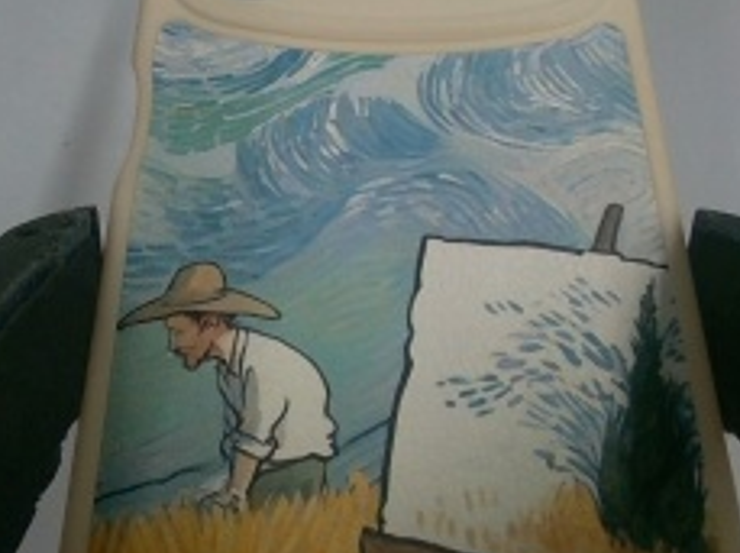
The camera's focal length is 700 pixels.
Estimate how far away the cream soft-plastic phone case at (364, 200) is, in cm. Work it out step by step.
Real size ≈ 7.0 cm
Edge pixels: (117, 200), (673, 200)
Size in the image = 673 - 117 = 556 px
Depth = focal length * real size / size in the image = 700 * 7.0 / 556 = 8.8 cm
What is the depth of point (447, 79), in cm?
9.4
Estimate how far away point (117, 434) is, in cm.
7.6
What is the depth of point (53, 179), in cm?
20.7
